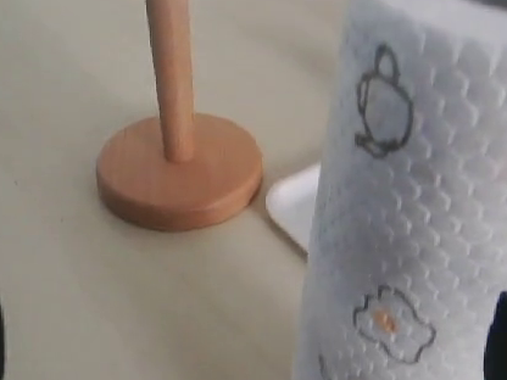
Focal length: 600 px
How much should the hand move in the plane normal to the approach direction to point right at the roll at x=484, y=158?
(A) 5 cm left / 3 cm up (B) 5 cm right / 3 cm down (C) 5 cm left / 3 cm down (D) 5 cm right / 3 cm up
D
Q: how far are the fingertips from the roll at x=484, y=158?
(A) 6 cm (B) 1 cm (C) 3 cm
A
